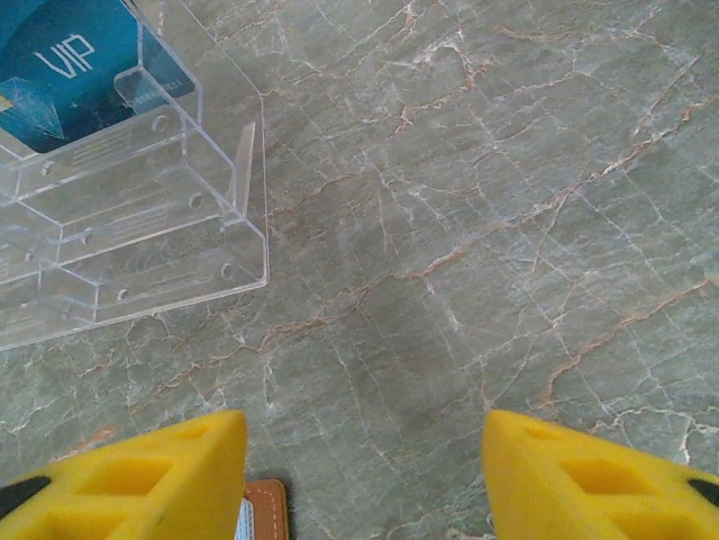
Prompt: Is the surface at x=97, y=464 or is the surface at x=210, y=248 the farther one from the camera?
Response: The surface at x=210, y=248.

Prompt: Is the surface at x=171, y=218 or is the surface at x=497, y=423 the farther one from the camera?
Response: The surface at x=171, y=218.

Prompt: Is the surface at x=260, y=245 or is the surface at x=663, y=212 the farther one from the camera?
Response: The surface at x=260, y=245.

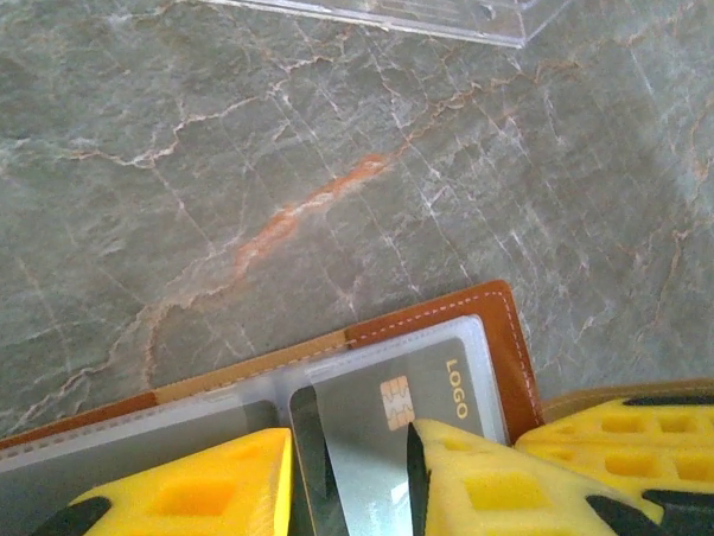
Prompt: Is the surface at x=51, y=132 or is the surface at x=368, y=275 the farther one from the camera?
Response: The surface at x=368, y=275.

Prompt: Is the surface at x=46, y=369 or is the surface at x=516, y=225 the farther one from the camera?
Response: The surface at x=516, y=225.

Prompt: Is the surface at x=299, y=51 or is the surface at x=64, y=287 the farther one from the camera?
Response: The surface at x=299, y=51.

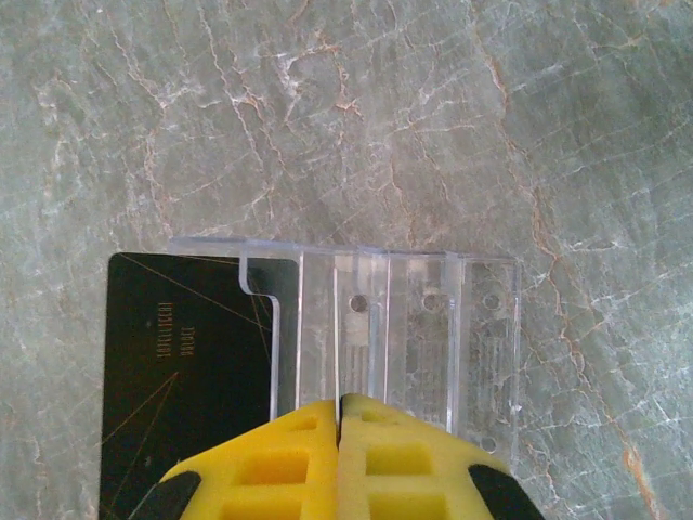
Prompt: Is the surface at x=257, y=82 or is the surface at x=473, y=394 the farther one from the camera?
Response: The surface at x=257, y=82.

Prompt: Is the surface at x=559, y=296 or is the surface at x=305, y=327 the farther one from the camera?
Response: The surface at x=305, y=327.

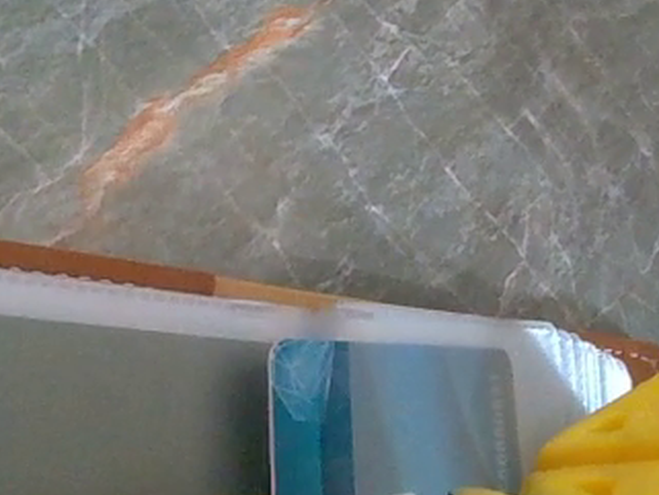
Prompt: Is the surface at x=547, y=268 or is the surface at x=608, y=444 the farther one from the camera?
Response: The surface at x=547, y=268.

Prompt: Is the surface at x=356, y=37 or is the surface at x=194, y=222 the farther one from the camera?
Response: The surface at x=356, y=37.

